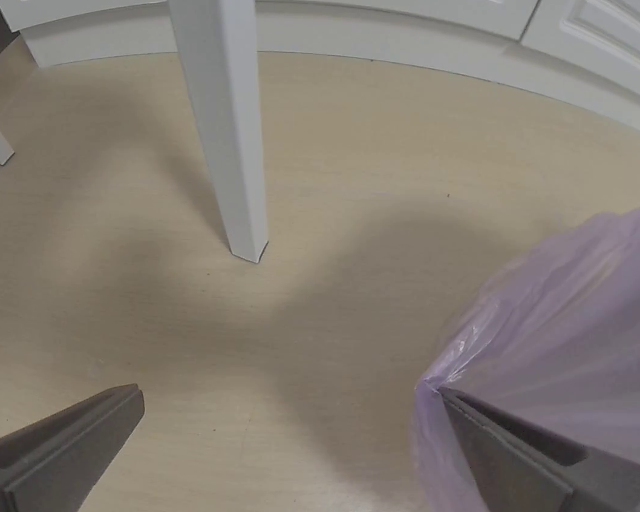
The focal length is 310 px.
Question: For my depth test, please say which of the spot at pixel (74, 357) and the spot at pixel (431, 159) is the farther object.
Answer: The spot at pixel (431, 159)

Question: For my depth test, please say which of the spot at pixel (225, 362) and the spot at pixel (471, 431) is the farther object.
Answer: The spot at pixel (225, 362)

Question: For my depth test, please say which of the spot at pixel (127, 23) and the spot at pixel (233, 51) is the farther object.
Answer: The spot at pixel (127, 23)

